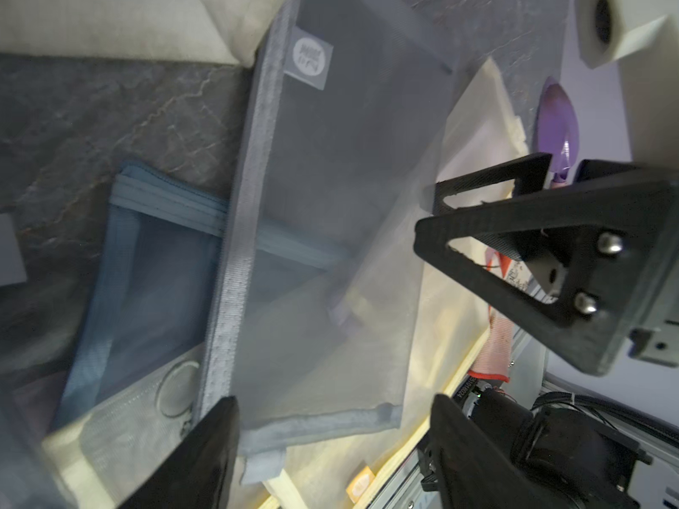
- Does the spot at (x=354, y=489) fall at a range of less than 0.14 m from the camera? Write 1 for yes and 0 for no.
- 0
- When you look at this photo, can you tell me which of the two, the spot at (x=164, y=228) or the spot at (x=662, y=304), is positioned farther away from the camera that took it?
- The spot at (x=164, y=228).
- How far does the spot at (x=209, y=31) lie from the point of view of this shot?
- 0.11 m.
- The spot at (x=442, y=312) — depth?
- 0.23 m.
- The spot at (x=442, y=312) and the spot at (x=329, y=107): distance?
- 0.16 m.
